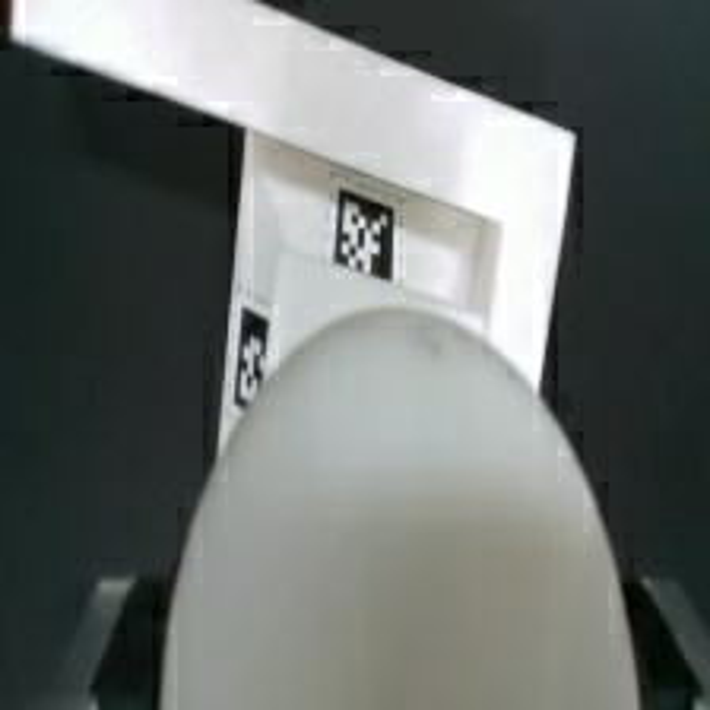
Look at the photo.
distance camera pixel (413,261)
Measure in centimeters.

It's 18.0cm away.

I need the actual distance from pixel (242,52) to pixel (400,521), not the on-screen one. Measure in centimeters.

~11.5cm

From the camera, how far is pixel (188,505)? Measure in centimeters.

Around 19.6cm.

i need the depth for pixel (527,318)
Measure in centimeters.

16.8cm, roughly.

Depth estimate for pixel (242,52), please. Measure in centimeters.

Maybe 15.2cm.

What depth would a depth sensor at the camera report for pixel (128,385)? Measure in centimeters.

It's about 18.9cm away.

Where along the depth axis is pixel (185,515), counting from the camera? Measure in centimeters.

It's 19.6cm away.

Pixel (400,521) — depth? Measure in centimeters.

Somewhere near 6.6cm.

